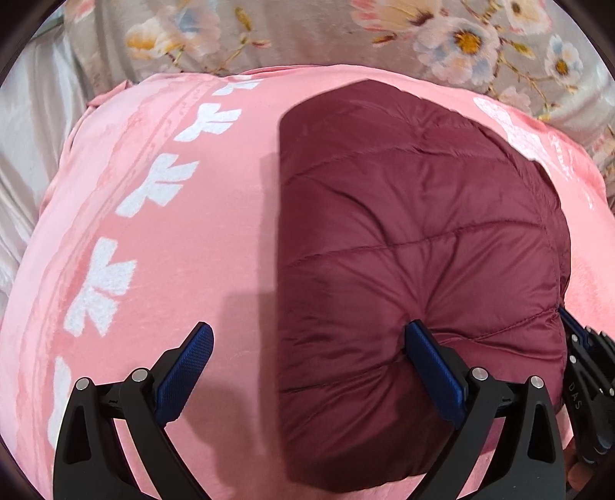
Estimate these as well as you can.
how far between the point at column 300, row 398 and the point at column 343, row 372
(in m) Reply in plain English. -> The estimated distance from the point at column 343, row 372 to the point at column 300, row 398 is 0.024 m.
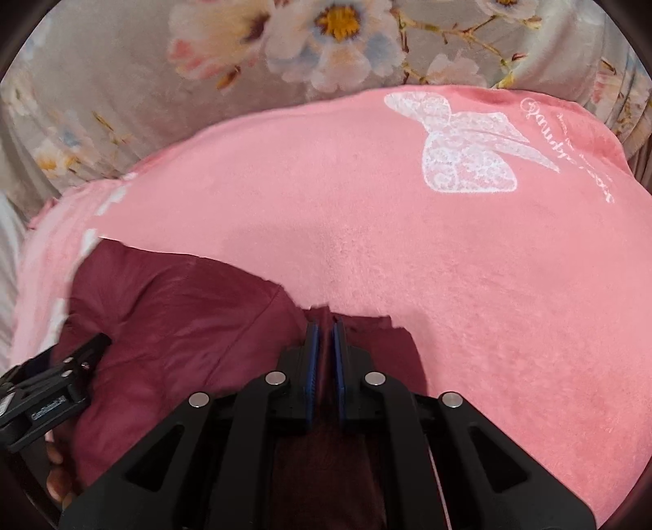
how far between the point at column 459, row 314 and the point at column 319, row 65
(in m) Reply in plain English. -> The estimated distance from the point at column 319, row 65 to the point at column 459, row 314 is 0.402 m.
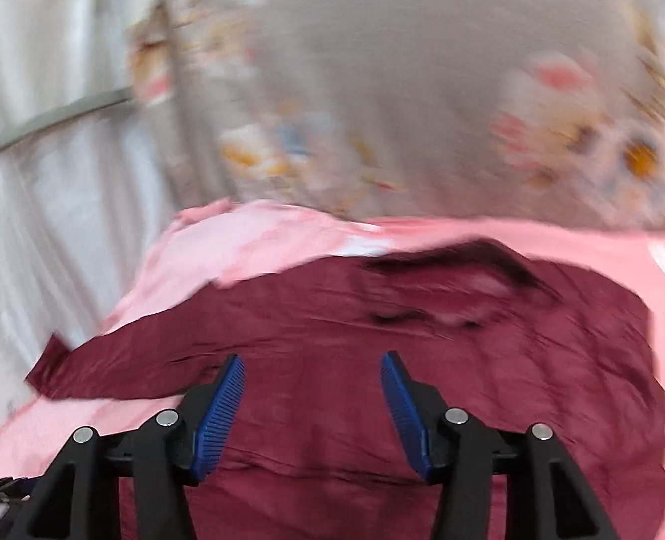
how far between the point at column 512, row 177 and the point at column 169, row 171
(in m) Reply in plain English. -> The estimated distance from the point at column 169, row 171 to the point at column 512, row 177 is 0.668 m.
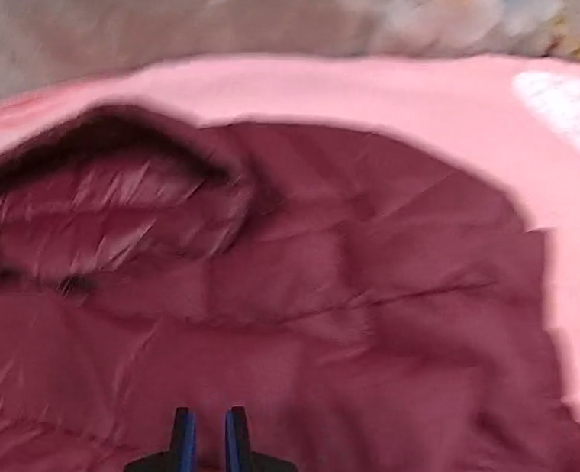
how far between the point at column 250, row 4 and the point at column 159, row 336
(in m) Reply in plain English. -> The estimated distance from the point at column 159, row 336 to the point at column 250, row 4 is 0.287 m.
